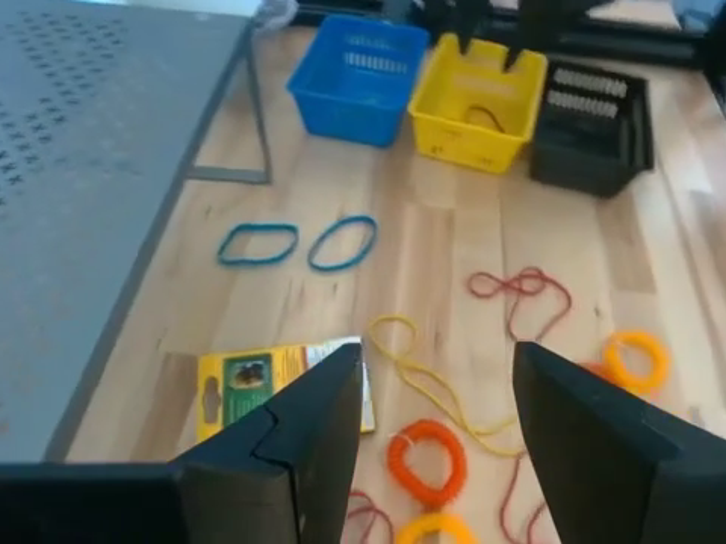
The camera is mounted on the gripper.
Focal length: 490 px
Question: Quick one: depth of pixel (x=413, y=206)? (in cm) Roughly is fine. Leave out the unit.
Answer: 46

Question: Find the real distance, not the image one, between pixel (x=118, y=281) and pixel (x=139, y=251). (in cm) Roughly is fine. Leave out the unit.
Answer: 2

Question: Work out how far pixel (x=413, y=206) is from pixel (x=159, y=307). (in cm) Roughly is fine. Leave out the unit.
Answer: 23

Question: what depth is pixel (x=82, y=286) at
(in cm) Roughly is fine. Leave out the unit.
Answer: 22

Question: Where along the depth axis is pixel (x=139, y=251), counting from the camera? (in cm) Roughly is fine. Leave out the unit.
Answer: 23

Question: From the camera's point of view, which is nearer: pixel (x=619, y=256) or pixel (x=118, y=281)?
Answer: pixel (x=118, y=281)

